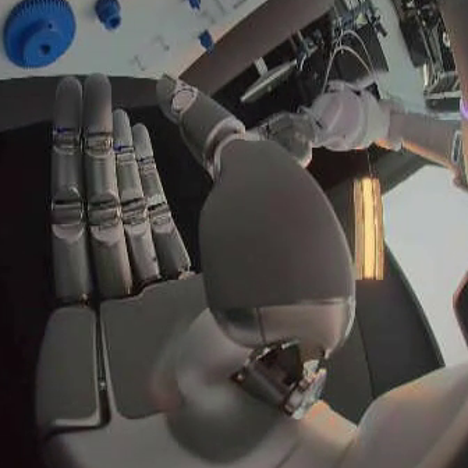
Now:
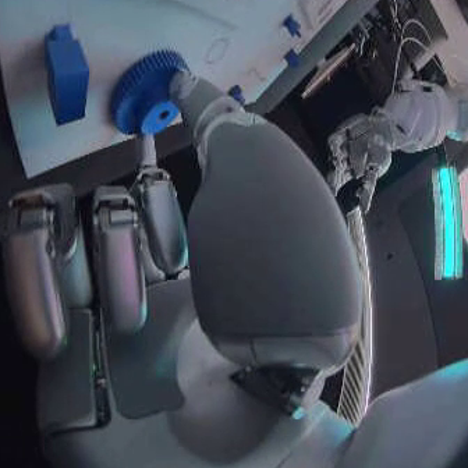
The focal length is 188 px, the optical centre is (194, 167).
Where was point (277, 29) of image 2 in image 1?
[179, 2]
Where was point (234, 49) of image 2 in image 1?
[126, 8]
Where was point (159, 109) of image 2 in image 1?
[38, 40]
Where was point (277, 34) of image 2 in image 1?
[180, 6]
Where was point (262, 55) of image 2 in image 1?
[165, 24]
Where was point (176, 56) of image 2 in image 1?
[58, 0]
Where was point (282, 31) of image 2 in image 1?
[185, 4]
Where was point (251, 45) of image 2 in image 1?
[147, 9]
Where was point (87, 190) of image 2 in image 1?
out of view
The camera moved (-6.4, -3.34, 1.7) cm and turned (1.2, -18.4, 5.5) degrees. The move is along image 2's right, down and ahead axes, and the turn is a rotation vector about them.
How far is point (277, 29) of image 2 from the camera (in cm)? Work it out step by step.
In image 1: (179, 2)
Lens distortion: too large to triangulate
Estimated depth ≈ 17.5 cm
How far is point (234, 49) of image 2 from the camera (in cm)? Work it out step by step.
In image 1: (126, 8)
Lens distortion: too large to triangulate
Estimated depth ≈ 15.9 cm
